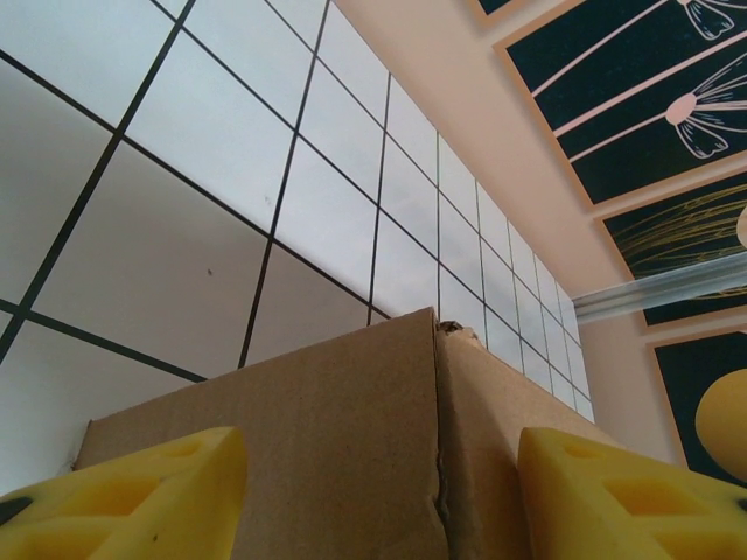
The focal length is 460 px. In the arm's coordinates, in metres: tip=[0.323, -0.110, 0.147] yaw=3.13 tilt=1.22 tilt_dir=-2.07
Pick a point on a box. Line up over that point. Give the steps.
Box: at (382, 428)
Spot straight below the gripper: (378, 450)
Error right in the image ≈ 0.004 m
Error up in the image ≈ 0.005 m
Image right, in the arm's axes = (cos(yaw), sin(yaw)) = (cos(3.13), sin(3.13)) = (-1.000, 0.012)
Image up, in the arm's axes = (-sin(yaw), cos(yaw)) = (-0.012, -1.000)
Move = error right × image right + error up × image up = 0.004 × (-1.000, 0.012) + 0.005 × (-0.012, -1.000) = (-0.004, -0.005) m
Target = tip + move = (0.323, -0.110) + (-0.004, -0.005) = (0.319, -0.115) m
Length of the move = √((-0.004)² + (-0.005)²) = 0.006 m
Lined up already (within 0.02 m)? 0.006 < 0.02, so yes
